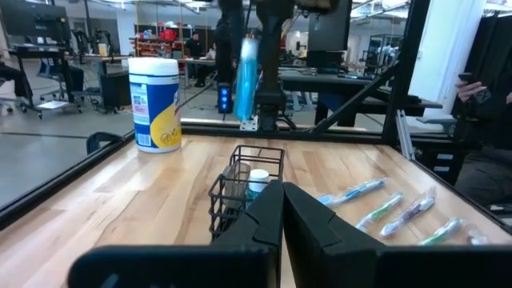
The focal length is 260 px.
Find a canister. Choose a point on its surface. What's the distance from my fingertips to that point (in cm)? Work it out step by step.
Where the fingertips would meet: pixel (282, 192), depth ≈ 11.0 cm
Canister: pixel (154, 104), depth ≈ 58.7 cm
Ahead = object depth − fingertip depth = 58.7 − 11.0 = 47.7 cm
Right of the fingertips ≈ -24.5 cm
Down from the fingertips ≈ -11.6 cm
Straight-line distance = √(ahead² + right² + down²) = √(47.7² + (-24.5)² + (-11.6)²) = 54.9 cm
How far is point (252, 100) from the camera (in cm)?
31.4
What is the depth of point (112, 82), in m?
3.70
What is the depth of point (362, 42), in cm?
438.8
